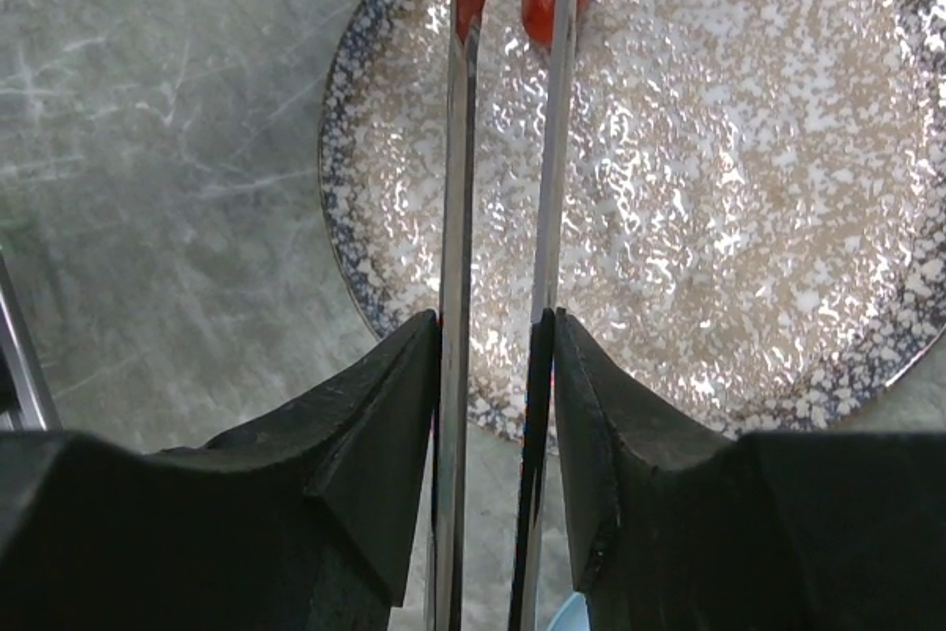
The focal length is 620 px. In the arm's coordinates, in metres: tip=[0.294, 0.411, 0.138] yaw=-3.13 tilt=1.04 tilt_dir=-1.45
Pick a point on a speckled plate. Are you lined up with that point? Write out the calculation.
Speckled plate: at (757, 191)
Going straight down, the gripper lands at: (557, 336)
Error right in the picture ≈ 0.084 m
Error up in the picture ≈ 0.059 m
Picture right, in the arm's axes = (cos(yaw), sin(yaw)) = (cos(-3.13), sin(-3.13)) = (-1.000, -0.012)
Picture up, in the arm's axes = (-sin(yaw), cos(yaw)) = (0.012, -1.000)
Move = error right * picture right + error up * picture up = 0.084 * (-1.000, -0.012) + 0.059 * (0.012, -1.000) = (-0.083, -0.060) m
Target = tip + move = (0.294, 0.411) + (-0.083, -0.060) = (0.211, 0.351) m
Distance to move = sqrt((-0.083)^2 + (-0.060)^2) = 0.102 m
Lined up (within 0.02 m)? 0.102 >= 0.02, so no
